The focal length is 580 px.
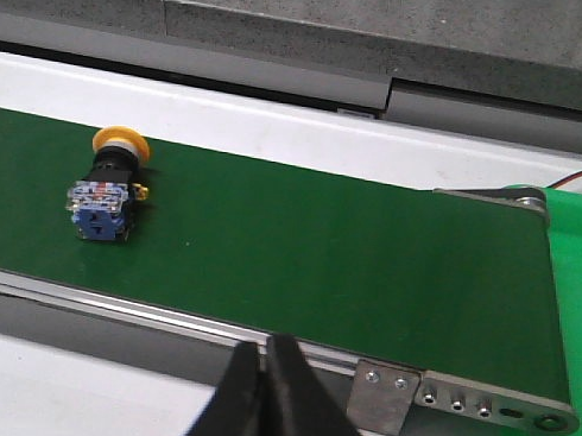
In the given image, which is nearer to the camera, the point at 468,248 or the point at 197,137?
the point at 468,248

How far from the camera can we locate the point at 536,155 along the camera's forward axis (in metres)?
0.578

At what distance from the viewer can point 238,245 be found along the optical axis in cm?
36.6

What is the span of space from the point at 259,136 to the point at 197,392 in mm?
275

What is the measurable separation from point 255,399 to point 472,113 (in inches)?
21.20

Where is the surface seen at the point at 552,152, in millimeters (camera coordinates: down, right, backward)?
(-63, 251, -582)

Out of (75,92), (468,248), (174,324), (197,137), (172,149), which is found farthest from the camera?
(75,92)

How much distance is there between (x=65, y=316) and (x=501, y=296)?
268 millimetres

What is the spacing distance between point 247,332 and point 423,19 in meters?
0.369

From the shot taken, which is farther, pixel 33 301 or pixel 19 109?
pixel 19 109

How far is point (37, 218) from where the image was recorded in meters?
0.364

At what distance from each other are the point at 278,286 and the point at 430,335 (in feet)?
0.293

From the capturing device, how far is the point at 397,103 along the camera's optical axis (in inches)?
23.12

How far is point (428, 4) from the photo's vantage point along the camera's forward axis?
0.580 meters

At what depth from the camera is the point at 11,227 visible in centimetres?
35.6

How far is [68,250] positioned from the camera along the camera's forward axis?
34.8 centimetres

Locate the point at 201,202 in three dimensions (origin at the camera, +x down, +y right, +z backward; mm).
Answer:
(-10, -60, -389)

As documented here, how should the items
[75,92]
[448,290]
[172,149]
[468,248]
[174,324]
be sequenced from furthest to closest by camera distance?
[75,92] > [172,149] > [468,248] > [448,290] > [174,324]

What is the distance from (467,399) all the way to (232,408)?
257 millimetres

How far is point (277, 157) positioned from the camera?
1.785ft

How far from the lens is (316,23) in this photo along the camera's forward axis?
0.533m

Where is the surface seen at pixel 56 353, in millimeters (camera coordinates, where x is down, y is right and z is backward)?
(88, -153, -375)
